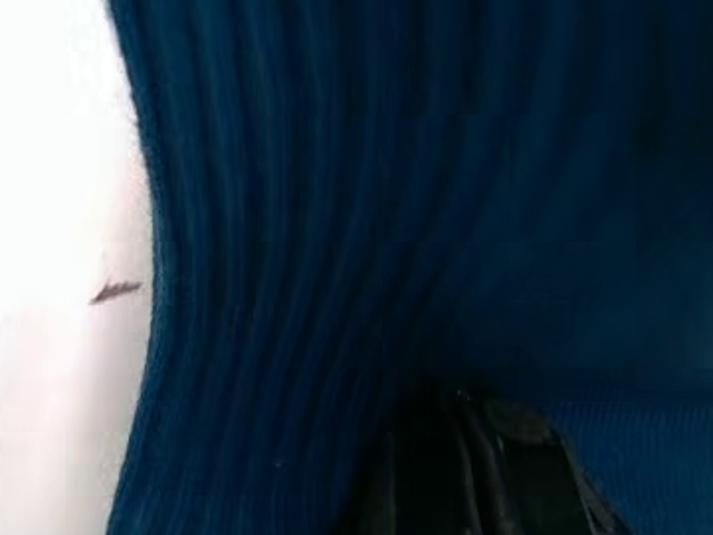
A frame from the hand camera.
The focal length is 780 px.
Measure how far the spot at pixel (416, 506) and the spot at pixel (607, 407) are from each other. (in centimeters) 3.6 centimetres
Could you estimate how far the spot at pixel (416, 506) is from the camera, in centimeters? It's about 6.5 centimetres away.
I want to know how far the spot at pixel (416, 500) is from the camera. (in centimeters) Maybe 6.6 centimetres.
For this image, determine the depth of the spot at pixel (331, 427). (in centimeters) Roughly 8.1 centimetres from the viewpoint.
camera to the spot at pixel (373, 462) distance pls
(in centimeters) Roughly 7.2 centimetres from the viewpoint.
